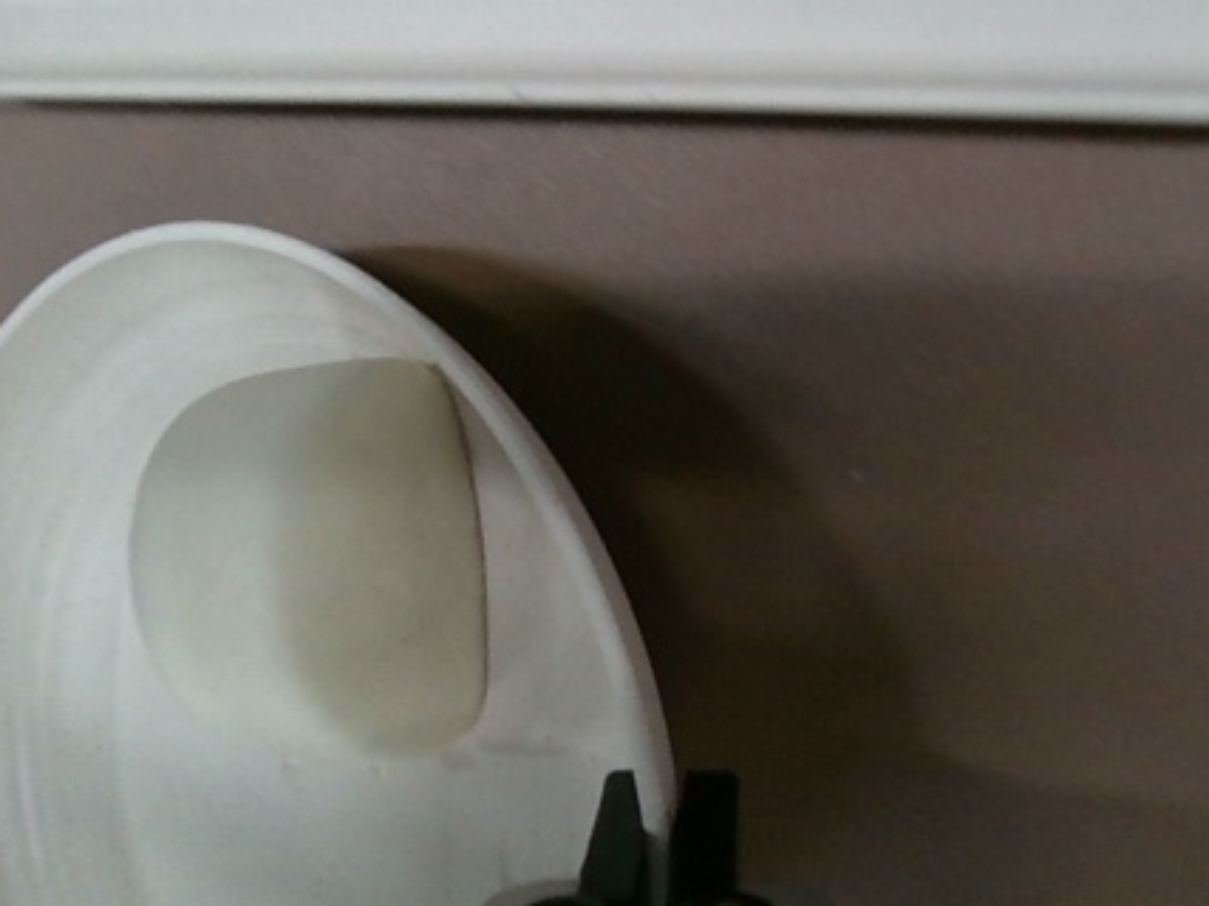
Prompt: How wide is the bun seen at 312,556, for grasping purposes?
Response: Approximately 5.9 cm.

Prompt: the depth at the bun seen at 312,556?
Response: Approximately 17.2 cm.

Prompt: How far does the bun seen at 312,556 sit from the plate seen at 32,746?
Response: Approximately 9.9 cm.

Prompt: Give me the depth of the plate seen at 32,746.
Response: Approximately 21.9 cm.

